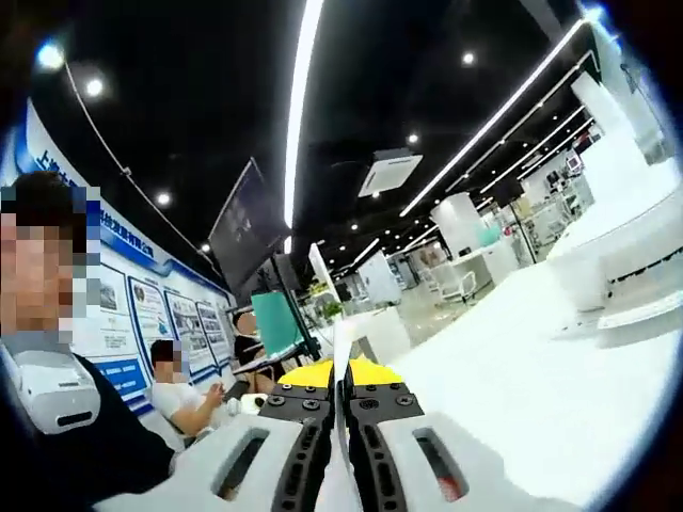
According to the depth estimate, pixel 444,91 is 2.22 meters from the camera.
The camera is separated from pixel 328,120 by 2.29 meters.
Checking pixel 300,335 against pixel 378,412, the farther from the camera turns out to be pixel 300,335.
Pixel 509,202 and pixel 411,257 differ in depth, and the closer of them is pixel 509,202.
